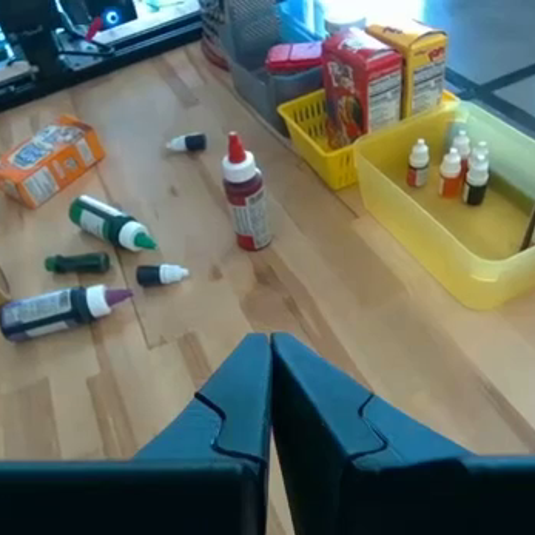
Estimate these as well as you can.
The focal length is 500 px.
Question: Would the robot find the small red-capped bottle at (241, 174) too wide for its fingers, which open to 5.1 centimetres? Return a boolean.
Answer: False

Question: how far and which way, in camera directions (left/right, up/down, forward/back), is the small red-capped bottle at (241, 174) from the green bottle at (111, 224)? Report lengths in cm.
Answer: 12.7 centimetres right; 3.3 centimetres up; 8.1 centimetres back

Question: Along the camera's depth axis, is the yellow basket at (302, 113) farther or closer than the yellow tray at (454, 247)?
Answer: Farther

